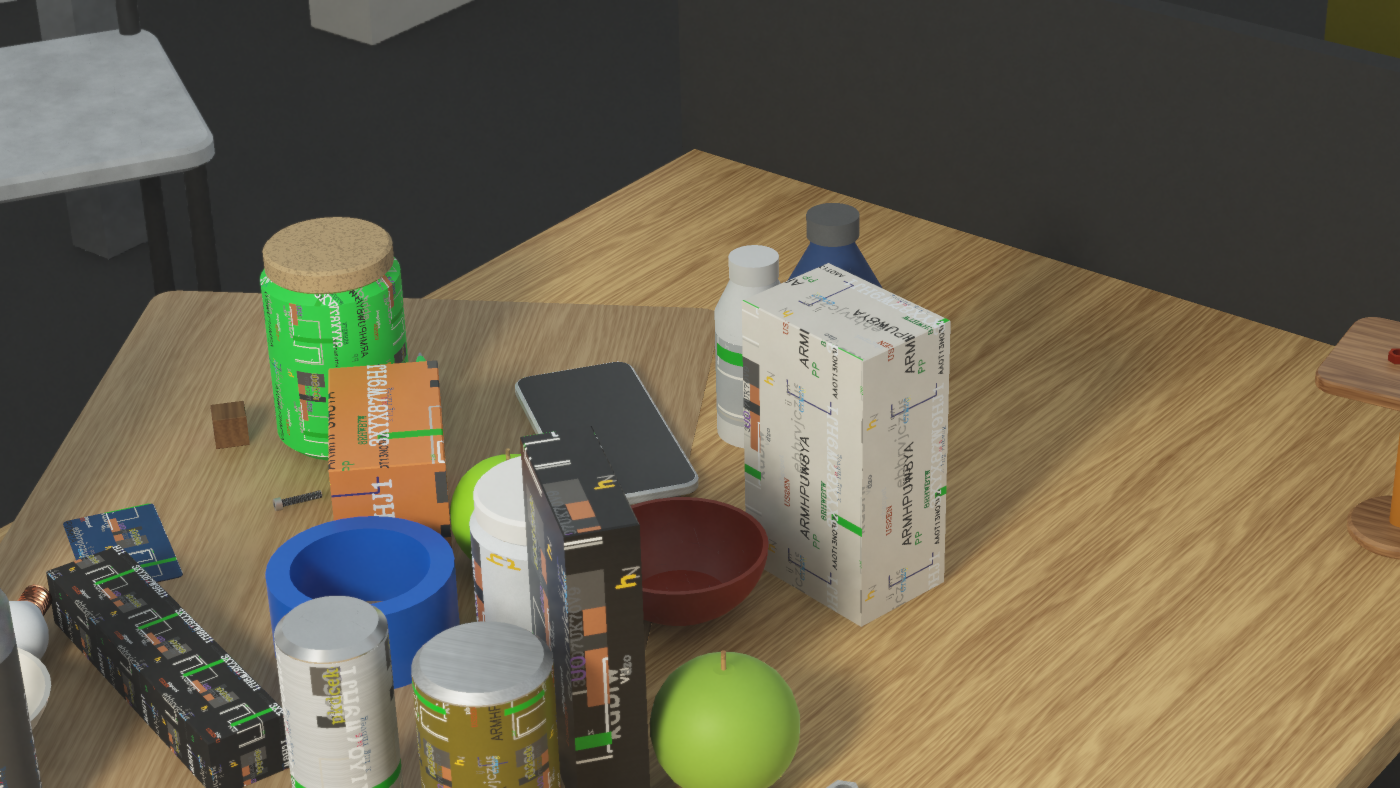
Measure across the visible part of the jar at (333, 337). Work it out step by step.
Physical span ≈ 8.2 cm
Endpoints: (268, 345), (405, 329)
Apparent span = √((405 − 268)² + (345 − 329)²) = 138 px
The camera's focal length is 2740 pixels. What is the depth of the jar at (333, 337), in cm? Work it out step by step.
Distance = focal length × physical span ÷ apparent span = 2740 × 8.2 ÷ 138 = 162.8 cm
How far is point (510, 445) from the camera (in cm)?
168.3
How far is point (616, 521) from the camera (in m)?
1.28
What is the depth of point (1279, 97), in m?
1.72
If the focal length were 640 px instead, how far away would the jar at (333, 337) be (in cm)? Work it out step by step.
Distance = focal length × physical span ÷ apparent span = 640 × 8.2 ÷ 138 = 38.0 cm
